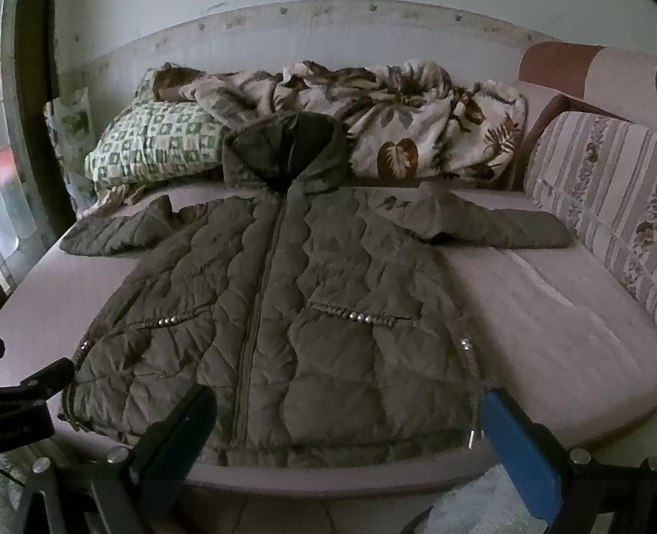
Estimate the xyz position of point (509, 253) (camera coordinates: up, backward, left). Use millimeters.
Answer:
(33, -565, -356)

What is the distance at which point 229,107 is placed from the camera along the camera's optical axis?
765mm

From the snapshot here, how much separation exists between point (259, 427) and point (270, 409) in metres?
0.023

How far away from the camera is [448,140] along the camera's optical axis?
2.628 feet

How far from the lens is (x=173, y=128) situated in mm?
760

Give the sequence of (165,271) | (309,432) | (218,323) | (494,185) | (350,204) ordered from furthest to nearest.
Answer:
(494,185), (350,204), (165,271), (218,323), (309,432)

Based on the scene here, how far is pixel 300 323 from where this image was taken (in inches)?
15.14

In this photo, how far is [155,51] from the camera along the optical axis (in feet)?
2.913

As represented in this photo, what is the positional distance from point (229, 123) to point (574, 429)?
97.0 centimetres

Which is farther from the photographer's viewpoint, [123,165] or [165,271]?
[123,165]

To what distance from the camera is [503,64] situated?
897mm

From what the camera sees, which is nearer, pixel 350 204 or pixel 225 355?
pixel 225 355

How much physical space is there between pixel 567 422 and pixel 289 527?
0.595m

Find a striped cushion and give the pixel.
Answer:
(650,240)

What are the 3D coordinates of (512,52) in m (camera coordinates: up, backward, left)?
(0.840, -0.866, -0.675)

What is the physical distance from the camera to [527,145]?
0.805m

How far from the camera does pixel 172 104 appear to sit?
31.30 inches

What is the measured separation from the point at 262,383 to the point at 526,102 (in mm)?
1076
